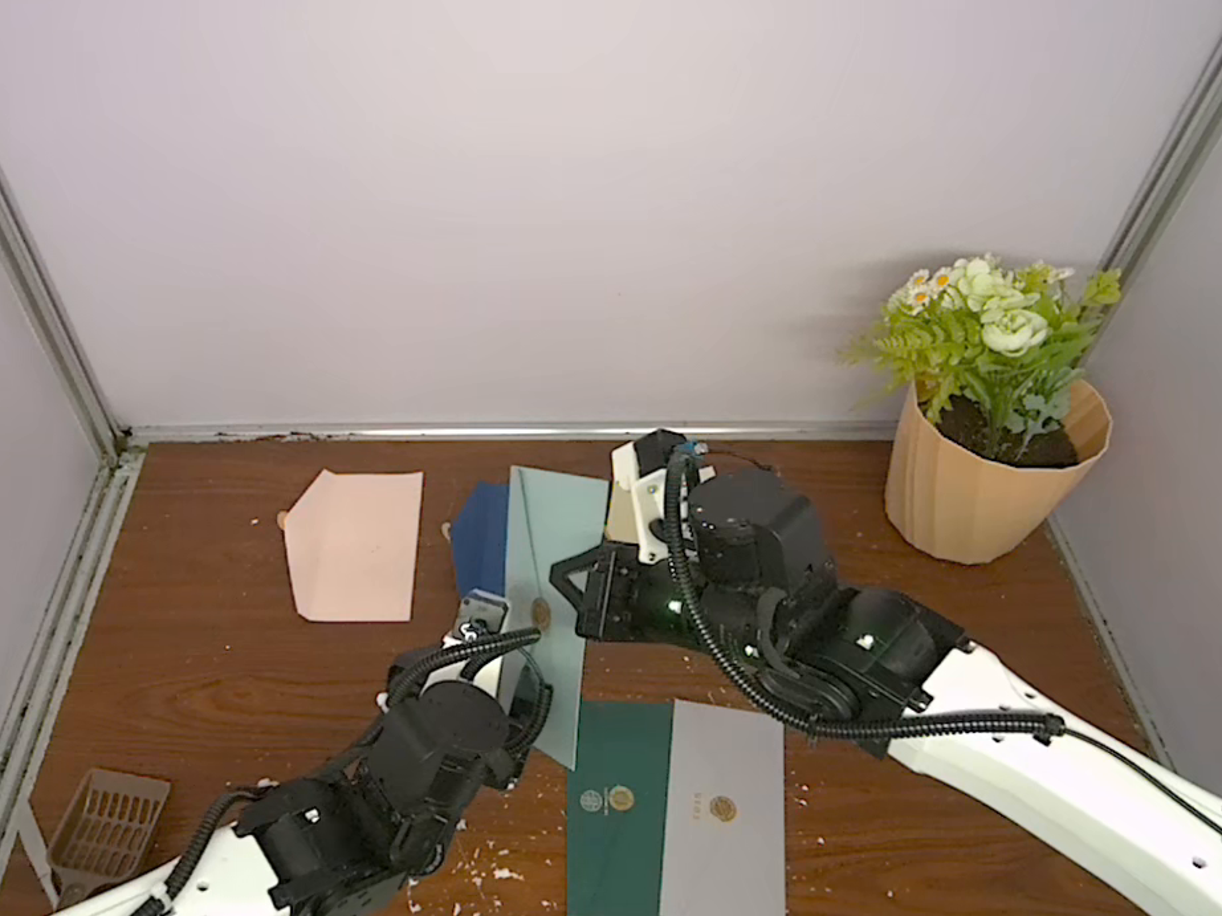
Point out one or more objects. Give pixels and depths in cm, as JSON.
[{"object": "pink envelope", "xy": [353, 538], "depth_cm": 112.9}, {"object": "ribbed terracotta plant pot", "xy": [956, 503], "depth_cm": 100.9}, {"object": "green plant white flowers", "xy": [993, 341], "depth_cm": 89.7}]
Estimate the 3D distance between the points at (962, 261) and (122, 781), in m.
0.947
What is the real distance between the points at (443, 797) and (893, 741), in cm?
25.5
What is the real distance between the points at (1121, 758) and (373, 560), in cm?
79.3
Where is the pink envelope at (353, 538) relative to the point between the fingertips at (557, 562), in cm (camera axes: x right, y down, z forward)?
-22.0, -1.0, 40.1
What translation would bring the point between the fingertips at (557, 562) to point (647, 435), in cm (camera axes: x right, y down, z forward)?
5.9, -9.1, -6.4
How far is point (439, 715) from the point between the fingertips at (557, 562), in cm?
19.8
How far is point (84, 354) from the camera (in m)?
1.173
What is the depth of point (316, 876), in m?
0.533
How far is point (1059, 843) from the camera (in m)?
0.476
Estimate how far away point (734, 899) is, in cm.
86.0
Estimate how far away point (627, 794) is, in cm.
92.5
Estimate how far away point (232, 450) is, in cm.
126.3
